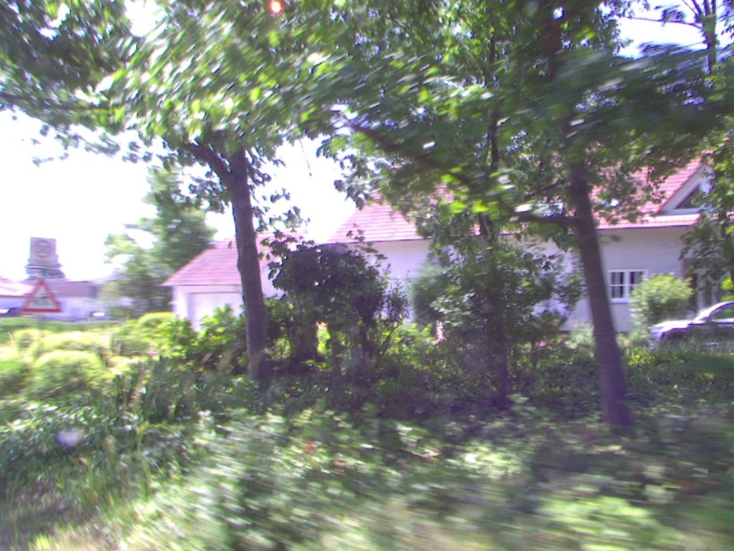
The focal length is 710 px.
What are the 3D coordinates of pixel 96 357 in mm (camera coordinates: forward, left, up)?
(14159, 5211, -1539)

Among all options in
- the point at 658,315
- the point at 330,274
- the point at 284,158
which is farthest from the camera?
the point at 658,315

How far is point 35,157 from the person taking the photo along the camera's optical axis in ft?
46.5

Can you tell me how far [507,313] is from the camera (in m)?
8.28

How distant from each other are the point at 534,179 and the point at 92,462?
1259 cm

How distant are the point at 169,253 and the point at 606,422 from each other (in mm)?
32571

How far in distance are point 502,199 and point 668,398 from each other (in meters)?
5.34

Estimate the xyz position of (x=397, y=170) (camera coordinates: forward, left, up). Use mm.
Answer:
(6046, -270, 843)

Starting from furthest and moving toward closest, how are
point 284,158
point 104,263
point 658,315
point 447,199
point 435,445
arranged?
point 104,263
point 658,315
point 447,199
point 435,445
point 284,158

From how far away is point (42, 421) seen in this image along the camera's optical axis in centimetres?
783

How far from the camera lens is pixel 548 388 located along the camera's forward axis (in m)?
11.0

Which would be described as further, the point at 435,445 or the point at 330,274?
the point at 330,274

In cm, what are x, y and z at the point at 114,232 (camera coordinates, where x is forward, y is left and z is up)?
(4010, 1361, 220)

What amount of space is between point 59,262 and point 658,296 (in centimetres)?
1738

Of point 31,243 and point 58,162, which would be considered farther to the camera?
point 31,243

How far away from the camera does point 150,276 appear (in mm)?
37219

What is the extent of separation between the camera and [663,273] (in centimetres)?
2511

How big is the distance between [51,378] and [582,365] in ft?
30.8

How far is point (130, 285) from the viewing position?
3638 cm

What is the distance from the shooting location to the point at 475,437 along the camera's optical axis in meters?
6.66

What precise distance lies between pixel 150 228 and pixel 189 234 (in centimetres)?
370

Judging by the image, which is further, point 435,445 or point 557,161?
point 557,161

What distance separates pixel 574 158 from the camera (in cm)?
659
